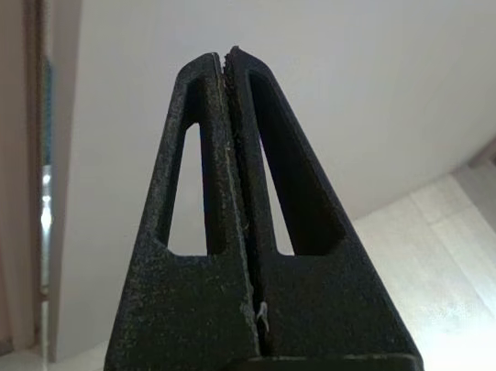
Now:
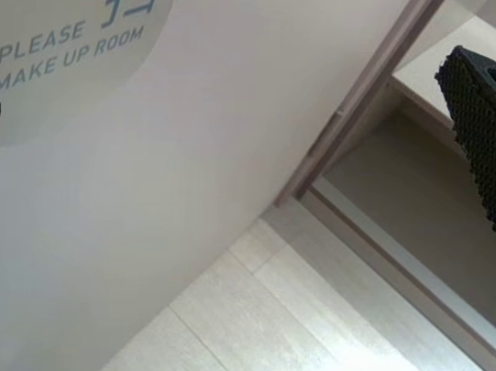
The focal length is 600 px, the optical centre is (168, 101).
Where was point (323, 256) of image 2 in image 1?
out of view
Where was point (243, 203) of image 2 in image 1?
[433, 147]
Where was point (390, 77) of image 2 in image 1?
out of view
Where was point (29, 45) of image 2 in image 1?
out of view
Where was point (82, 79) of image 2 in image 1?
out of view
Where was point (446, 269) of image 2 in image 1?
out of view
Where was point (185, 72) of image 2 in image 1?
out of view
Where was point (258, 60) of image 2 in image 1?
out of view
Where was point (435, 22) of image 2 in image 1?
out of view
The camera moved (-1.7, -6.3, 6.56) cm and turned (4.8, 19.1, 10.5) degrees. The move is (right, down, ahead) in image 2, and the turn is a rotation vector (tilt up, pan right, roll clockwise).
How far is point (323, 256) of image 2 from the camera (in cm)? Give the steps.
In image 1: out of view, so can't triangulate
Depth ≈ 126.3 cm
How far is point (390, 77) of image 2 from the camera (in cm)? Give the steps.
In image 1: out of view, so can't triangulate
Depth ≈ 112.2 cm
